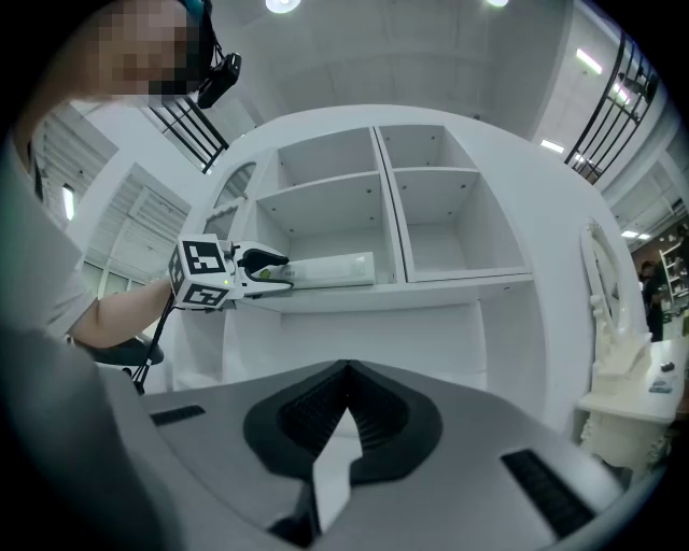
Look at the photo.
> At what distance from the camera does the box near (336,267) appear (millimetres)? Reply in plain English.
About 300 mm from the camera.
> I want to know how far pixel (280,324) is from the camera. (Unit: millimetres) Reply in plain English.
About 547 mm.
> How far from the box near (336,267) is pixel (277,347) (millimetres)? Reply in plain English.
Close to 404 mm.
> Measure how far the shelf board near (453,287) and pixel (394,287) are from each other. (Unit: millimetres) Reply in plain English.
My estimate is 111 mm.
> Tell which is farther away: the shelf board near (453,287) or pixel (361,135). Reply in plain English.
Pixel (361,135), it's more distant.
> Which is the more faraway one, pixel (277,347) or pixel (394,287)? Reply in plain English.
I'd go with pixel (277,347).
